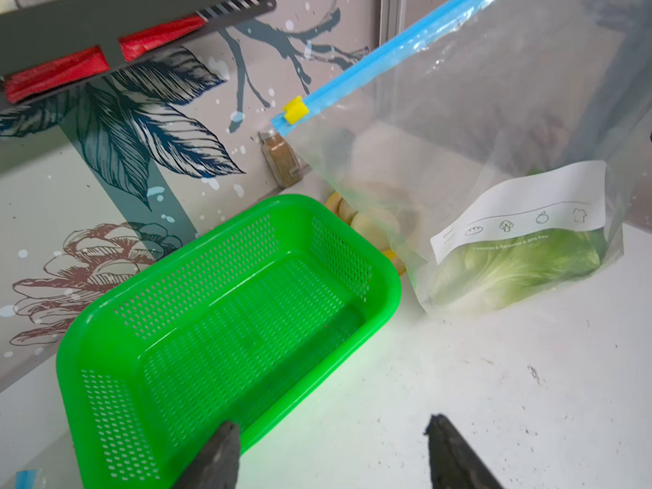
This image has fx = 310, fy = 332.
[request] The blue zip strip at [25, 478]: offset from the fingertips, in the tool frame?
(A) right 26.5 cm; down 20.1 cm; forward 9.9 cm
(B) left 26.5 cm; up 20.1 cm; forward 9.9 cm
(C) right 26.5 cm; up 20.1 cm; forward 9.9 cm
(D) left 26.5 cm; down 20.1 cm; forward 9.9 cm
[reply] D
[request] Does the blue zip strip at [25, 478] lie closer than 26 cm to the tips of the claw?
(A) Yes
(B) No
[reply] B
